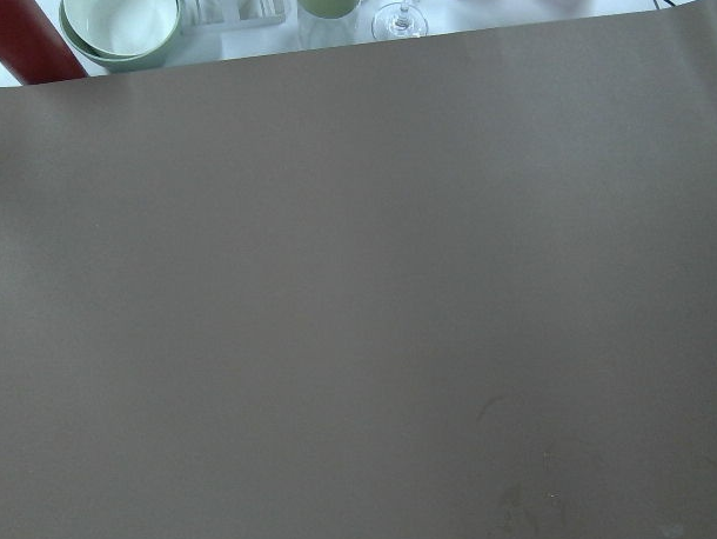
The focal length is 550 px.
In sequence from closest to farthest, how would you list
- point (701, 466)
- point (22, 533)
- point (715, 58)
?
point (22, 533) < point (701, 466) < point (715, 58)

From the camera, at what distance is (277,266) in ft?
1.673

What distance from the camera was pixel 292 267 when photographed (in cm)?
51.0

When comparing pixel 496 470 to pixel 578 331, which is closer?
pixel 496 470

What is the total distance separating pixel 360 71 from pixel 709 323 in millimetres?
420

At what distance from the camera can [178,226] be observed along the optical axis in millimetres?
515

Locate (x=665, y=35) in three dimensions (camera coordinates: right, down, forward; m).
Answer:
(0.334, -0.254, 0.597)

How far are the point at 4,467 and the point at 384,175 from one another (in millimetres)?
423

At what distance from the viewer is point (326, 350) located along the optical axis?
492mm

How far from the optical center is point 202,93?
1.812 feet

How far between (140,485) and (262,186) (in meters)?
0.286

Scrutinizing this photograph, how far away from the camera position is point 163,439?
0.466 meters

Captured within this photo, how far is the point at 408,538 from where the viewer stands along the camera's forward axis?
0.455 m

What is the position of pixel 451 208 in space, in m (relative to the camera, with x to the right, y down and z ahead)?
(0.091, -0.059, 0.533)

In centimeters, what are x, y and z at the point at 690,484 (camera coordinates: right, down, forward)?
(29.2, 18.9, 47.8)

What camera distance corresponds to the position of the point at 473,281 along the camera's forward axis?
1.689 ft

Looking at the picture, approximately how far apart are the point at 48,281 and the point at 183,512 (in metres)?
0.239

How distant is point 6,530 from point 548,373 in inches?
18.89

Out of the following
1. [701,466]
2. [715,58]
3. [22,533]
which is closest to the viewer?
[22,533]

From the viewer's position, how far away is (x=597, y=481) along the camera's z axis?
47.5 cm

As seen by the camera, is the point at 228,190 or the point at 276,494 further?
the point at 228,190

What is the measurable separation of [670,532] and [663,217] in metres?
0.290
